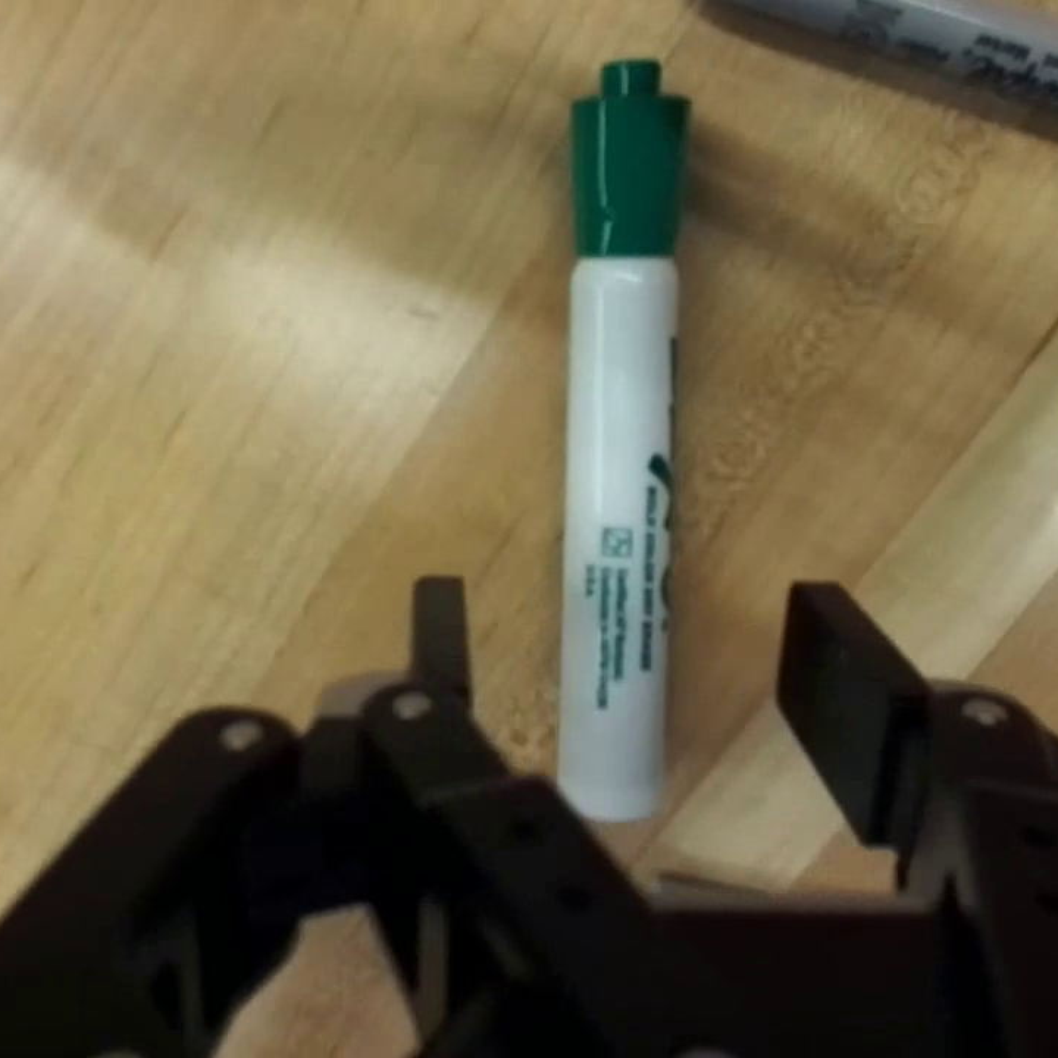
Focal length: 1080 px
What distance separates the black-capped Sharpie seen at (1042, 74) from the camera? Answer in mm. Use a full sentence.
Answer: The z-distance from the camera to the black-capped Sharpie seen at (1042, 74) is 164 mm.
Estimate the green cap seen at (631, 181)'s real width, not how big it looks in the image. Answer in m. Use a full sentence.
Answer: Side to side, the width of the green cap seen at (631, 181) is about 0.017 m.
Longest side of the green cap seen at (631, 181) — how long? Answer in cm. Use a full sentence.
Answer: End to end, the green cap seen at (631, 181) spans about 2.8 cm.
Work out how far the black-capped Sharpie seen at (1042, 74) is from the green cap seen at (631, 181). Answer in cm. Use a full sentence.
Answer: The actual distance between the black-capped Sharpie seen at (1042, 74) and the green cap seen at (631, 181) is close to 6.5 cm.
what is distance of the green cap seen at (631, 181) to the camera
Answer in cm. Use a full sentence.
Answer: The green cap seen at (631, 181) sits 16.4 cm from the camera.
